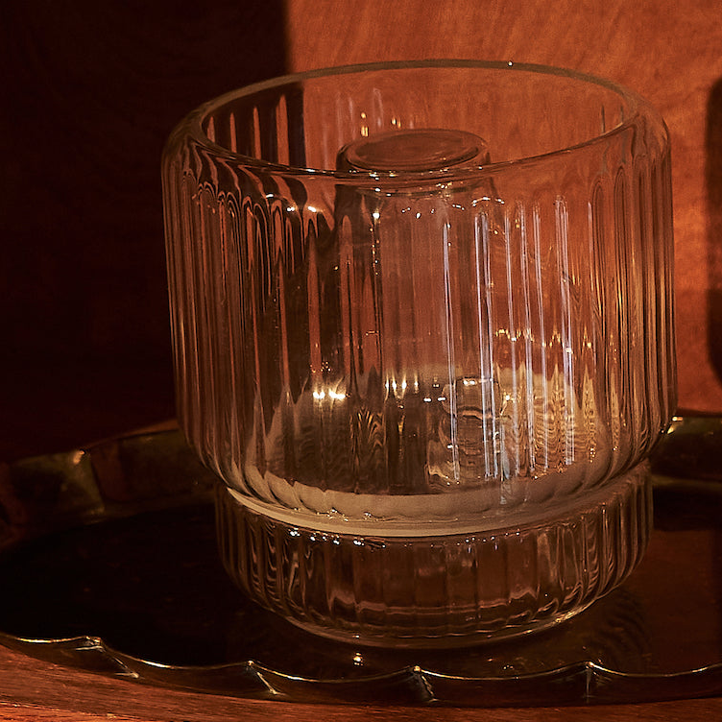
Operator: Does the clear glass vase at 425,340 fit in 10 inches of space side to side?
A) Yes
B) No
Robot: A
